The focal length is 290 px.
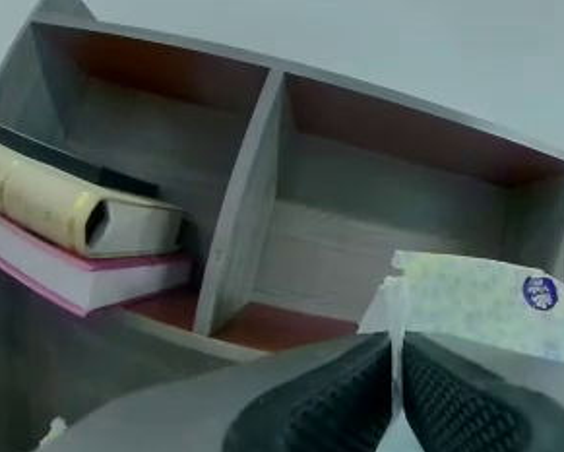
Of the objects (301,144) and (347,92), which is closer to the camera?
(347,92)

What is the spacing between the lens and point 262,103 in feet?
0.718

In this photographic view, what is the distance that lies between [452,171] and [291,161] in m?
0.202

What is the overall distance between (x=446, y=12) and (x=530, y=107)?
212 millimetres

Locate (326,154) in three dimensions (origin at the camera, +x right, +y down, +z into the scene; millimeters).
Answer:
(50, -85, 344)

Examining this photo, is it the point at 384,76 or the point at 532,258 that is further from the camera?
the point at 384,76

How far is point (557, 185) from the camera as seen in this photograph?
0.214 m

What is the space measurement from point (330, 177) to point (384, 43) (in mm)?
215

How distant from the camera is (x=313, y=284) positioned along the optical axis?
0.338 metres

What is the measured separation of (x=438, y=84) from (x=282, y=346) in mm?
372

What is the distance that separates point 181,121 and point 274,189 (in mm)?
153

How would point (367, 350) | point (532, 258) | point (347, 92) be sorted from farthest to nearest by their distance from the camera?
point (532, 258), point (347, 92), point (367, 350)

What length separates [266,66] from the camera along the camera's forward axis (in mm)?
222

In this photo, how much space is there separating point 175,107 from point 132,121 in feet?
0.196

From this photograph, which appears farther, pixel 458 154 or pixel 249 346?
pixel 458 154

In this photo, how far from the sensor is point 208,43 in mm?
231

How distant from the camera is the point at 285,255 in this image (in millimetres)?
344

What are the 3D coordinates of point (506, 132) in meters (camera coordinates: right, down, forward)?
(0.189, -0.079, 0.191)

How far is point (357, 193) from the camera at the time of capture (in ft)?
1.107

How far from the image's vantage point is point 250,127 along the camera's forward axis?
8.61 inches

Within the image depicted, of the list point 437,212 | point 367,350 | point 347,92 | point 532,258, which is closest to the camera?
point 367,350

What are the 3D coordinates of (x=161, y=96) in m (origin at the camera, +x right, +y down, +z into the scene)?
(-0.162, -0.157, 0.370)

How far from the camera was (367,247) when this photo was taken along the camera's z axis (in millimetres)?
332
